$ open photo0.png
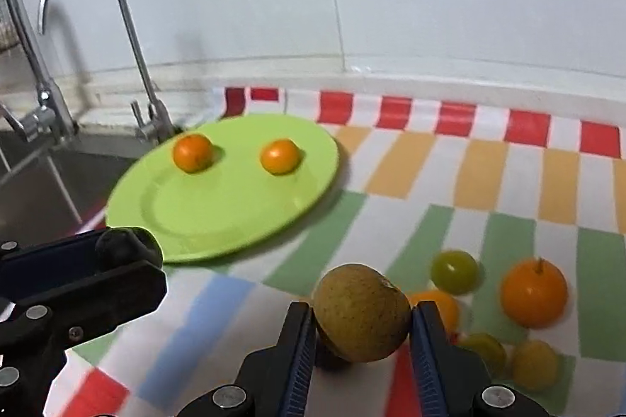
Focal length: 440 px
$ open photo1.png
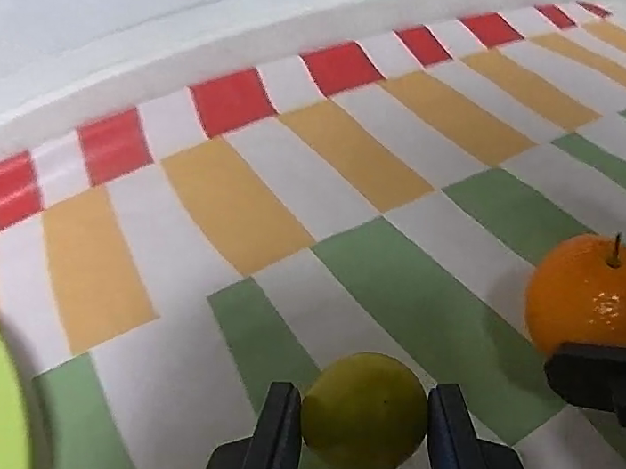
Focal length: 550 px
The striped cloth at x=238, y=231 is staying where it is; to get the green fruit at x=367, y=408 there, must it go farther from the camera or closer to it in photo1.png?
Farther.
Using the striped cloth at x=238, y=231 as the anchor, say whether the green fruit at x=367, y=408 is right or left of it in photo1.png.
Right.
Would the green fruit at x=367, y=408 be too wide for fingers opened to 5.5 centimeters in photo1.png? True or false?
False.
